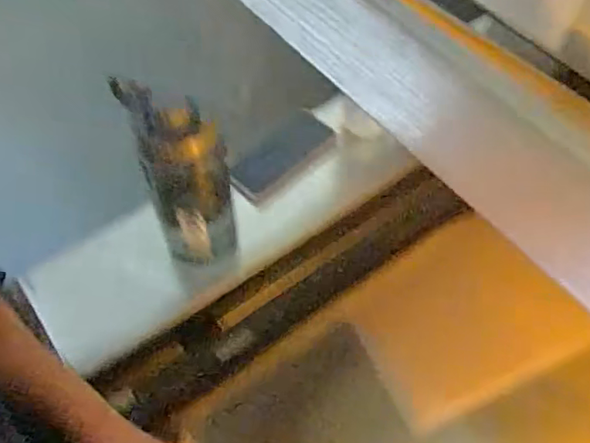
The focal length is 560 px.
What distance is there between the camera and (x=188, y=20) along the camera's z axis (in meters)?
0.879

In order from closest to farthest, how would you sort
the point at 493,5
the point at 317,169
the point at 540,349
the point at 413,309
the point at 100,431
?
the point at 100,431 < the point at 493,5 < the point at 317,169 < the point at 540,349 < the point at 413,309

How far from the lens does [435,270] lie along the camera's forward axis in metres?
1.032

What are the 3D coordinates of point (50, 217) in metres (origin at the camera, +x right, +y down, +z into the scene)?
(-0.483, -0.008, 1.102)

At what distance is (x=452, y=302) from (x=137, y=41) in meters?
0.719

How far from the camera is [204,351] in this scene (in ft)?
2.240

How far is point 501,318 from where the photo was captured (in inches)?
38.83

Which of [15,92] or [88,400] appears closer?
[88,400]

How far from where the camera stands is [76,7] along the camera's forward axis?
3.019 ft

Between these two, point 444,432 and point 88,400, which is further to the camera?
point 444,432

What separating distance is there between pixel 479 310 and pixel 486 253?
0.339ft

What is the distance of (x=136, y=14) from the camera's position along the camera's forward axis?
91.3 centimetres

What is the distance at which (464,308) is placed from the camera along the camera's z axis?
101.4cm

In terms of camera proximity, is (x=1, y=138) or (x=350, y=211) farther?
(x=1, y=138)

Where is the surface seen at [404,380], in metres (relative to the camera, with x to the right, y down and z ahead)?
(0.203, 0.295, 1.037)

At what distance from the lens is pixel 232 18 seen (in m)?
0.855

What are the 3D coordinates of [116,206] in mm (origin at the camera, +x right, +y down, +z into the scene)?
(-357, -29, 1119)

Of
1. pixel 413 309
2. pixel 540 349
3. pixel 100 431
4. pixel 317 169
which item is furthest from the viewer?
pixel 413 309

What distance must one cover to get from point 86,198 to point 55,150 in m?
0.109

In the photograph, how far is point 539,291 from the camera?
37.79 inches

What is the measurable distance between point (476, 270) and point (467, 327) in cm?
10.6

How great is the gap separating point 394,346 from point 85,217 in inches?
25.77

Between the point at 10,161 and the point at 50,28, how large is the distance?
26.7 centimetres
